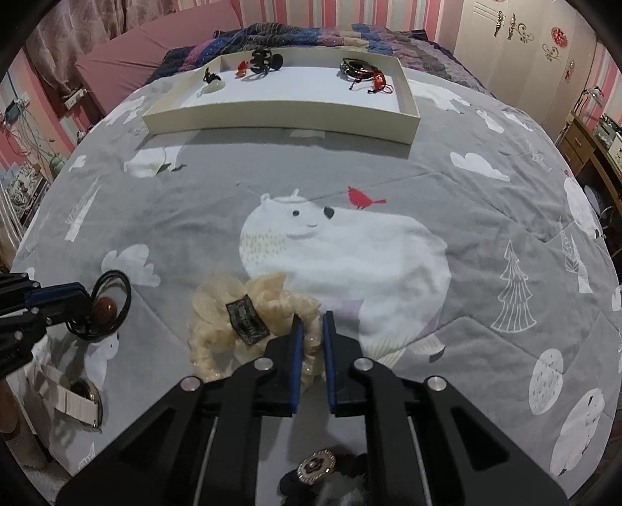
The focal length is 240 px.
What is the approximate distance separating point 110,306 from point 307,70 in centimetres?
41.7

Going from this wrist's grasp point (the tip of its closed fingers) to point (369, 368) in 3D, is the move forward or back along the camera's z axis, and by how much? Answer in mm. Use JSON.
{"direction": "back", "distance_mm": 53}

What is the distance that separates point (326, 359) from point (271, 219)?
4.38 inches

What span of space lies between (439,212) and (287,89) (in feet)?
0.85

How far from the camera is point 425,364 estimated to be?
0.399 ft

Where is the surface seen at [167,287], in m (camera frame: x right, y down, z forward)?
(-0.102, 0.022, 0.147)

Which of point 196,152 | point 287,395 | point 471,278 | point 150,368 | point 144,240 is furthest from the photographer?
point 196,152

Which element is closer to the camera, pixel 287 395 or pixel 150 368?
pixel 287 395

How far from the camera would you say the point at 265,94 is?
10.55 inches

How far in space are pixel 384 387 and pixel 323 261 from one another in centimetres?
9.7

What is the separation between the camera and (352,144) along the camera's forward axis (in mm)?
209

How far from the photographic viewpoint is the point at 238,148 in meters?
0.21

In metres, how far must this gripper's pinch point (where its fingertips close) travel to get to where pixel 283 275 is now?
0.03

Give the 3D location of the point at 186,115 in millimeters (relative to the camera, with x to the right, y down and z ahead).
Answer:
(-145, -163, 214)

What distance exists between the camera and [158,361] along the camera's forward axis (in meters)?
0.12

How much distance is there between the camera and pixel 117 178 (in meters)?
0.21

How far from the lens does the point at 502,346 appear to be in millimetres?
120

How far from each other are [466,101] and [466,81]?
2.583ft

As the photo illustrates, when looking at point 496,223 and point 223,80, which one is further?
point 223,80

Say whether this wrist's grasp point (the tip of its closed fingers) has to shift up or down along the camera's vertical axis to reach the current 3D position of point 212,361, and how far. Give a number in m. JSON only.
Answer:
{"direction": "down", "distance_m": 0.020}

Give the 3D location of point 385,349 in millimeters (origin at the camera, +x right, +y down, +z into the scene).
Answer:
(43, 54, 128)

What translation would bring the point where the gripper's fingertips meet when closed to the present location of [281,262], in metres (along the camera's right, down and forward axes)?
(-0.021, -0.032, 0.025)

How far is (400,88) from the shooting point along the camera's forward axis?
26.4 centimetres

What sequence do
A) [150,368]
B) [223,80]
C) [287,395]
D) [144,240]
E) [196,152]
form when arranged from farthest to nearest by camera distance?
[223,80] > [196,152] > [144,240] > [150,368] > [287,395]

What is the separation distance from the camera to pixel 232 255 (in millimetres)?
157

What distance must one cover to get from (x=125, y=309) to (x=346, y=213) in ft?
0.60

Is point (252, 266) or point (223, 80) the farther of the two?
point (223, 80)
